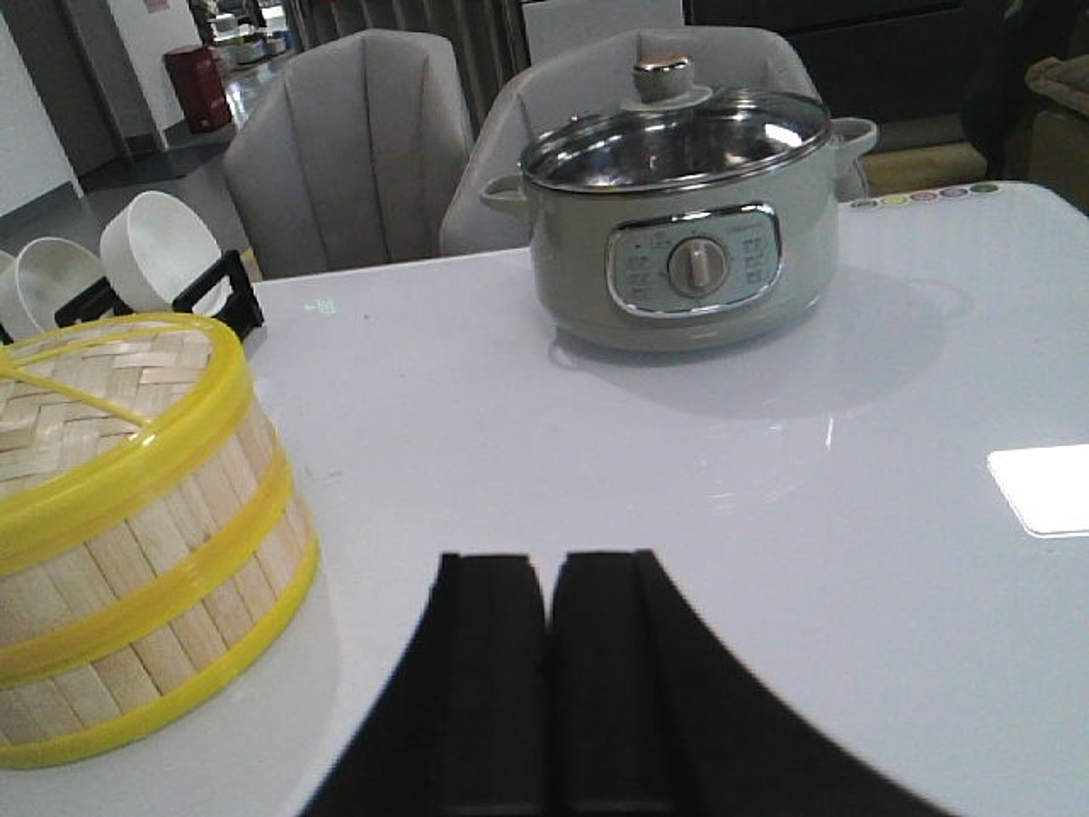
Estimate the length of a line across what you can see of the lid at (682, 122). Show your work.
True span ≈ 21.7 cm
Endpoints: (551, 131), (828, 113)
Apparent span = √((828 - 551)² + (131 - 113)²) = 278 px
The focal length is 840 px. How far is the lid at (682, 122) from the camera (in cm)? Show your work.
Depth = focal length · true span / apparent span = 840 · 21.7 / 278 = 65.6 cm
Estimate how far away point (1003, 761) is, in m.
0.32
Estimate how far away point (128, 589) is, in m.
0.39
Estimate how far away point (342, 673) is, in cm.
42.8
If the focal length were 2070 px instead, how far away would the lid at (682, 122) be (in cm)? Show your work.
Depth = focal length · true span / apparent span = 2070 · 21.7 / 278 = 161.6 cm
